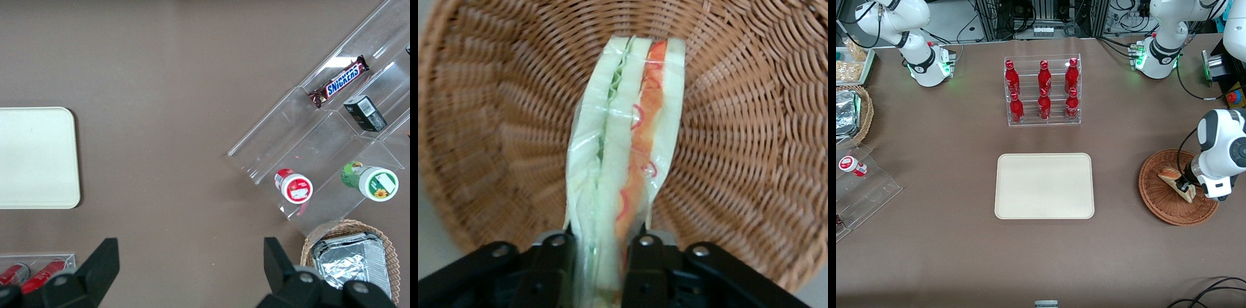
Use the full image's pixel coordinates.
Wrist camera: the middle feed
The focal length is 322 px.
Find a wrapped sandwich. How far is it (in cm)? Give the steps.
Pixel: (628, 150)
Edges: (566, 160), (664, 180)
Apparent size = √((664 - 566)² + (180 - 160)²) = 100 px
Real size ≈ 4.5 cm
Depth = focal length × real size / apparent size = 322 × 4.5 / 100 = 14.5 cm
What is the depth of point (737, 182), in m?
0.243
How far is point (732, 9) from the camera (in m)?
0.215
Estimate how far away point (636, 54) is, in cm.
16.6
